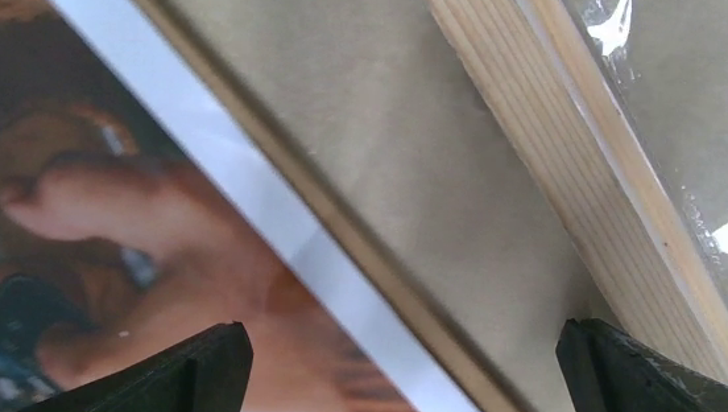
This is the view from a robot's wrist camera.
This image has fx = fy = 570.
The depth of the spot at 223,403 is 13.3 centimeters.
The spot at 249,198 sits 15.4 centimeters from the camera.
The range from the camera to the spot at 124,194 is 16.8 centimeters.
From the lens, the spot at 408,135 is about 13.5 centimeters away.
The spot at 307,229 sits 15.2 centimeters from the camera.
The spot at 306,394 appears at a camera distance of 17.7 centimeters.
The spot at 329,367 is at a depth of 17.0 centimeters.
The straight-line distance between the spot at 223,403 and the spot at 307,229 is 4.7 centimeters.
